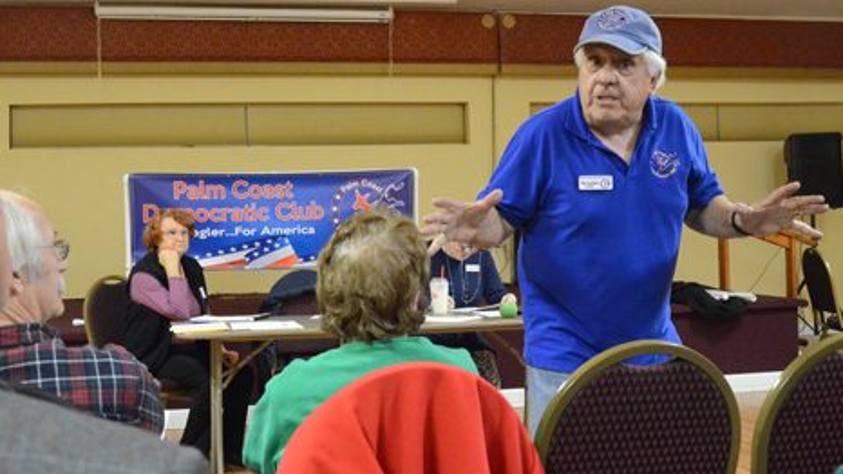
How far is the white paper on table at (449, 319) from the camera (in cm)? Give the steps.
Edges: (425, 319), (473, 317)
Real size ≈ 22.8 cm
Apparent size = √((473 - 425)² + (319 - 317)²) = 48 px
Focal length ≈ 900 px
Depth = focal length · real size / apparent size = 900 · 22.8 / 48 = 427.5 cm
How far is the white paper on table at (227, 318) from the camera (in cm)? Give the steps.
Edges: (187, 320), (265, 318)
Real size ≈ 37.7 cm
Apparent size = √((265 - 187)² + (320 - 318)²) = 78 px
Depth = focal length · real size / apparent size = 900 · 37.7 / 78 = 435.0 cm
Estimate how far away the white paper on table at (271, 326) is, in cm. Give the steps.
Edges: (229, 326), (301, 324)
Real size ≈ 32.5 cm
Apparent size = √((301 - 229)² + (326 - 324)²) = 72 px
Depth = focal length · real size / apparent size = 900 · 32.5 / 72 = 406.2 cm
